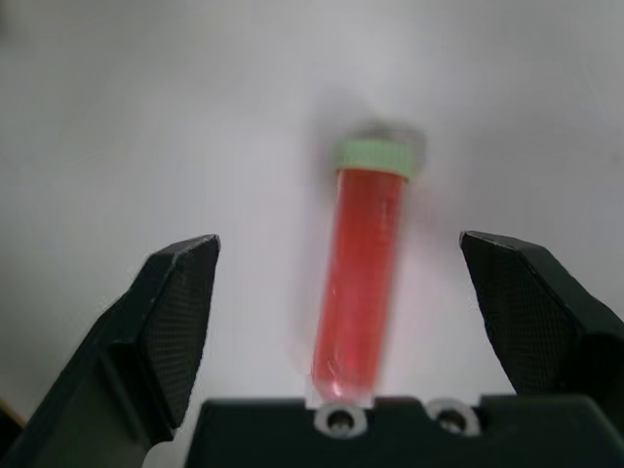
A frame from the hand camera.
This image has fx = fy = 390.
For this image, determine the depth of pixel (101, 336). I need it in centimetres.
Depth: 6 cm.

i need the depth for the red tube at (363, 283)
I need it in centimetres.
Around 15 cm.

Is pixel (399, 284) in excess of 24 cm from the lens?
no

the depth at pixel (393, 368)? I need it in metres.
Maybe 0.16 m.

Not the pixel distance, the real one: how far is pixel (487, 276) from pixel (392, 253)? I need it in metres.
Looks like 0.06 m.

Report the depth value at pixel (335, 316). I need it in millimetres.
Approximately 152 mm.

